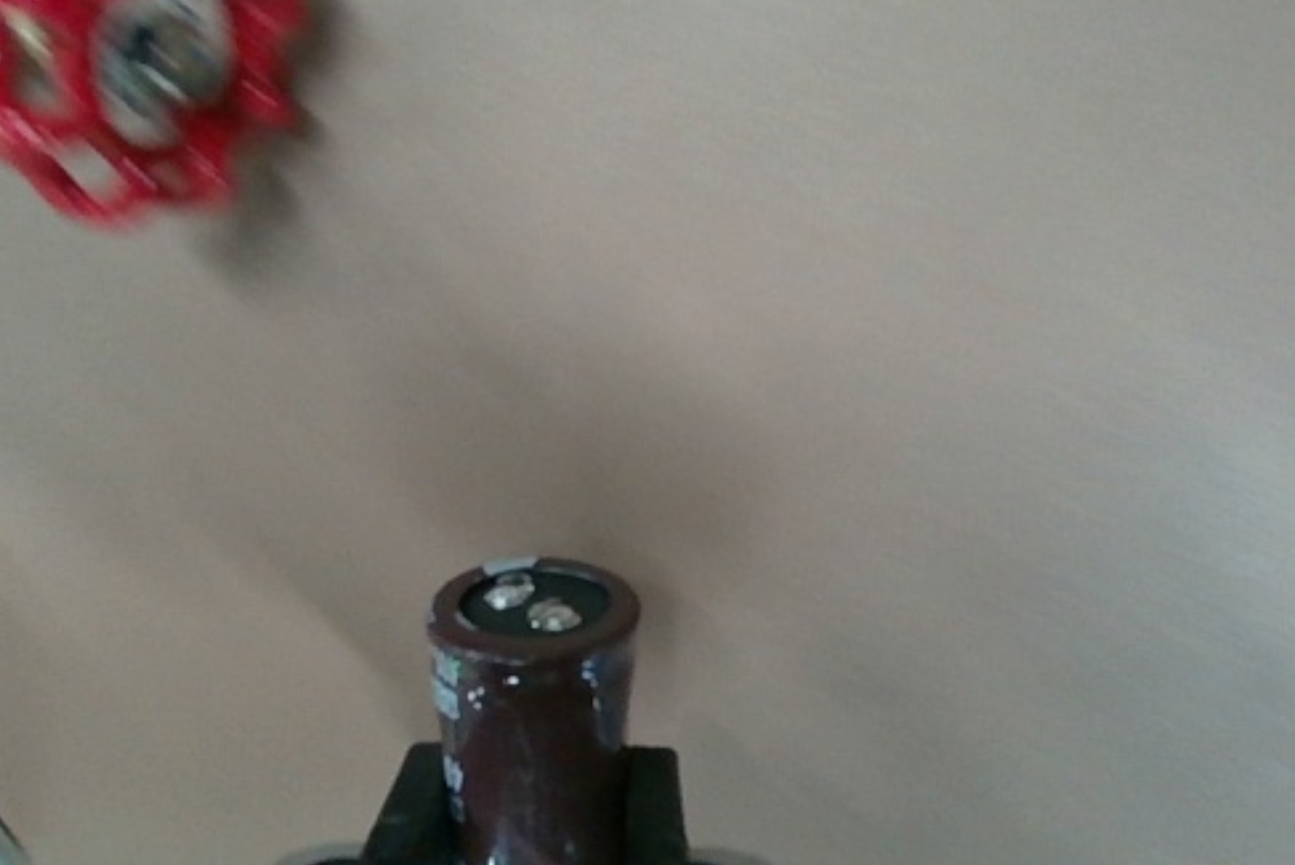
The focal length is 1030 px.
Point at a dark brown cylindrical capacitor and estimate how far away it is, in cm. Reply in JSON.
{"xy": [527, 629], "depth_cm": 13.5}
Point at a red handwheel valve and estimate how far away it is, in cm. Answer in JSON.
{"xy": [131, 67], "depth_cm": 13.4}
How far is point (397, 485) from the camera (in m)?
0.183
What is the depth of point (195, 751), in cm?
20.6
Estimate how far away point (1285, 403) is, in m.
0.156
